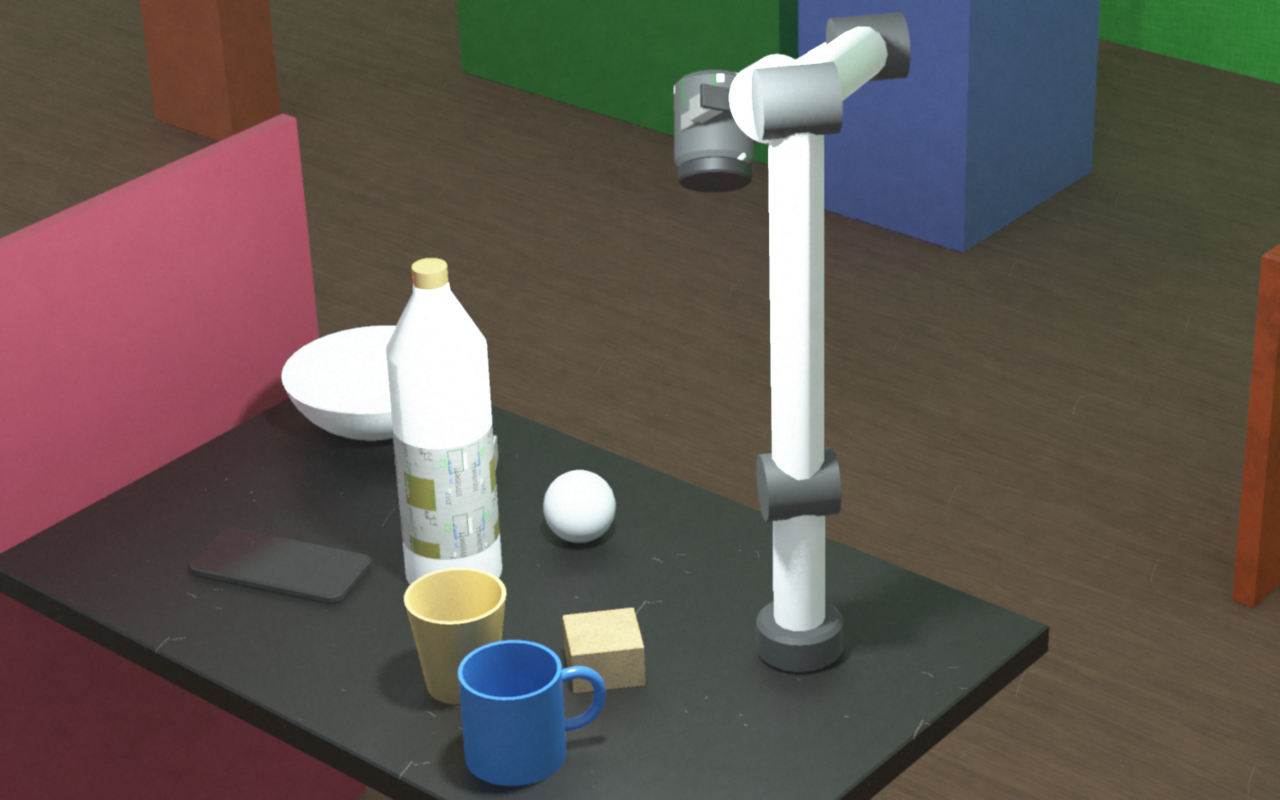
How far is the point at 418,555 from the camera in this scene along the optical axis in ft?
7.972

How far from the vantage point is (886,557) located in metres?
3.620

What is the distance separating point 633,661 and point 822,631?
0.537ft

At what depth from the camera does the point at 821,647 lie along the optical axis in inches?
90.80

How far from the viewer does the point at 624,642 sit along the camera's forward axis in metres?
2.297

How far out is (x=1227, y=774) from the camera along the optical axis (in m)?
3.184

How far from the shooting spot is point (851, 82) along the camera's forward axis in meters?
2.172

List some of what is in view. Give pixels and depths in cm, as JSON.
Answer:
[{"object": "cup", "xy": [453, 623], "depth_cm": 224.0}, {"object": "jar", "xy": [710, 141], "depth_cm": 248.7}]

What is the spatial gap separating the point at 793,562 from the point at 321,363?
26.90 inches

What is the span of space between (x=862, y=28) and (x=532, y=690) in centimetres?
62.0

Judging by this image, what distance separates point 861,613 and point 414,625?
406mm

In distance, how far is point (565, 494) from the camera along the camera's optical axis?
247.6 cm

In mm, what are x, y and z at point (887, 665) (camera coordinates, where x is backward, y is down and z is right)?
(-2324, 228, 212)

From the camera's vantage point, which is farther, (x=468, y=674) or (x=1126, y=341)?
(x=1126, y=341)

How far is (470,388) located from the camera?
7.708 ft

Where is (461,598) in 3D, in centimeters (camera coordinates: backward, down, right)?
(-232.1, 17.0, -15.3)

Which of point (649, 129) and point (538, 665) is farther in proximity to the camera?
point (649, 129)

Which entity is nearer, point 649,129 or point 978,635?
point 978,635
